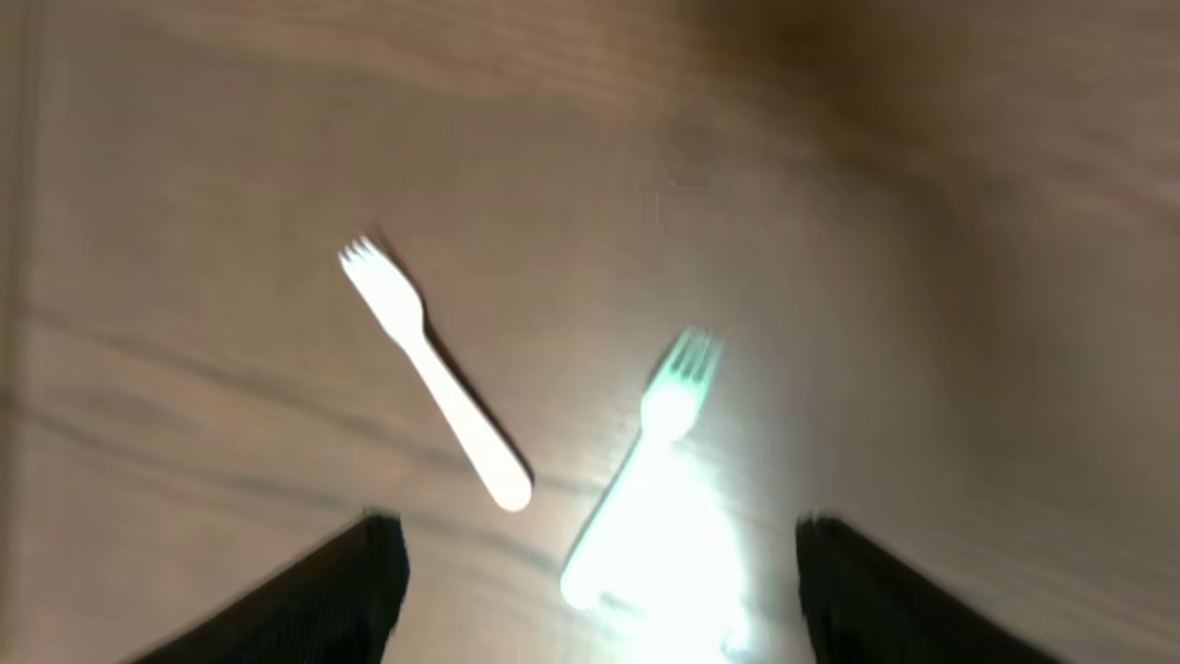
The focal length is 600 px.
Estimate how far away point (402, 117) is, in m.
0.311
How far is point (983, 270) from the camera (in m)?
0.268
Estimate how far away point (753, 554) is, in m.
0.305
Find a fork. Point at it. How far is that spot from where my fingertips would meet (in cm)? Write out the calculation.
Where the fingertips would meet: pixel (587, 545), depth ≈ 9.5 cm
Fork: pixel (391, 296), depth ≈ 32.1 cm
Forward = object depth - fingertip depth = 32.1 - 9.5 = 22.6 cm
Right of the fingertips ≈ -10.8 cm
Down from the fingertips ≈ -5.4 cm
Total distance = √(forward² + right² + down²) = √(22.6² + (-10.8)² + (-5.4)²) = 25.6 cm
